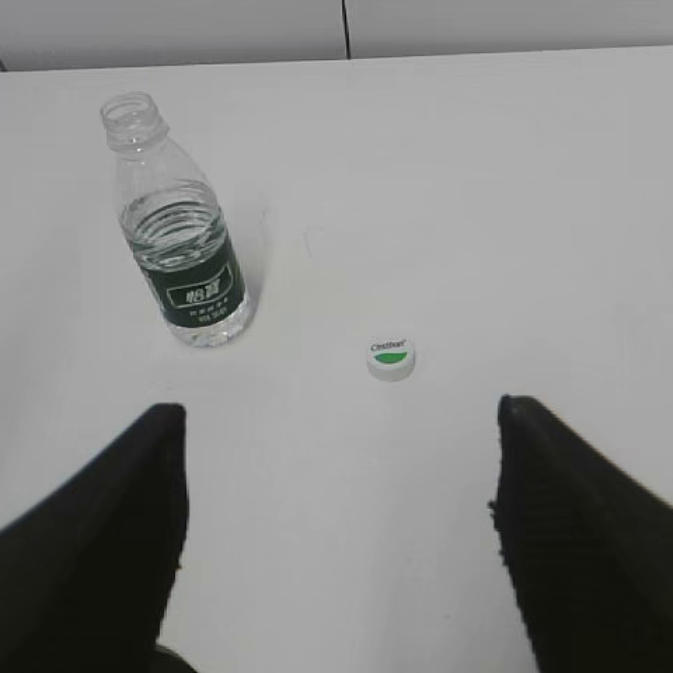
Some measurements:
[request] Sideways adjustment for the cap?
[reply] Right 1.4 inches
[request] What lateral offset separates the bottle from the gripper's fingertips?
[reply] Left 3.5 inches
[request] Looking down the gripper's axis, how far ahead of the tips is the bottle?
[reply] 11.1 inches
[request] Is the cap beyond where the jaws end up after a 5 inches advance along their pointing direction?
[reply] Yes
